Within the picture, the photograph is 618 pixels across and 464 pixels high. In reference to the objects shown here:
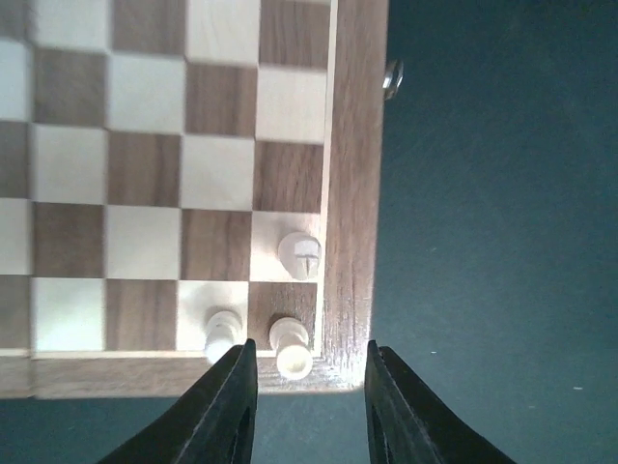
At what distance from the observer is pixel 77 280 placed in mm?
155

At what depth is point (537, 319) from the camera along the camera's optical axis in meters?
0.213

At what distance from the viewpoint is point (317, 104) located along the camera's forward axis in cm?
16.4

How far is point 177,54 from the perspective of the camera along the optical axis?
0.506 feet

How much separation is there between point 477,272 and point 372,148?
9.4 centimetres

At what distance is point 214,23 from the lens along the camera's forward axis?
0.156 meters

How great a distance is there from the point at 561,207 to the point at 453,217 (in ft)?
0.213

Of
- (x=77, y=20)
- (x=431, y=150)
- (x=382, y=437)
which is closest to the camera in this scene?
(x=382, y=437)

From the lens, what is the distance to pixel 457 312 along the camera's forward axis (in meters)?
0.206

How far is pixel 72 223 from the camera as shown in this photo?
15.3 cm

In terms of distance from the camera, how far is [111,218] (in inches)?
6.11

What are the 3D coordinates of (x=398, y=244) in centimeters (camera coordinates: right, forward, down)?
(4.6, 19.9, 0.5)

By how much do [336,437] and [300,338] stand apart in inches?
3.29

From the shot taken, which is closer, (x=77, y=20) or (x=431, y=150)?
(x=77, y=20)

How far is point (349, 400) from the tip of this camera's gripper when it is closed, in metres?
0.121

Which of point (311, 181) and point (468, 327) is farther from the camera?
point (468, 327)

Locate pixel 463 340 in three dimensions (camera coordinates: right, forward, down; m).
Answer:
(0.084, 0.208, 0.058)

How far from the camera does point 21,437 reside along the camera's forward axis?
0.181 meters

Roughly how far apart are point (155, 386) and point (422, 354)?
0.441 feet

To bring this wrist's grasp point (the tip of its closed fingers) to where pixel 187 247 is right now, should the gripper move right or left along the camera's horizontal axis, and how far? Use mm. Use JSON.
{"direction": "left", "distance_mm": 52}

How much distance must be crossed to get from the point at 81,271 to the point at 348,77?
0.139 metres

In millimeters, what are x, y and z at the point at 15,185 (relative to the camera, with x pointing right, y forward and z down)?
(-117, 149, -20)

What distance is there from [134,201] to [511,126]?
19.2cm

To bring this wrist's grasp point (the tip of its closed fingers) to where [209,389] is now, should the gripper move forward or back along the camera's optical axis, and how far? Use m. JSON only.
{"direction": "back", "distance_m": 0.028}

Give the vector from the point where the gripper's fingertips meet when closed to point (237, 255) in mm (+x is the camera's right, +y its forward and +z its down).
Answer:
(-32, 68, -24)

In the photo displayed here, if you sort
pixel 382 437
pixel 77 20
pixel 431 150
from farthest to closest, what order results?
pixel 431 150, pixel 77 20, pixel 382 437
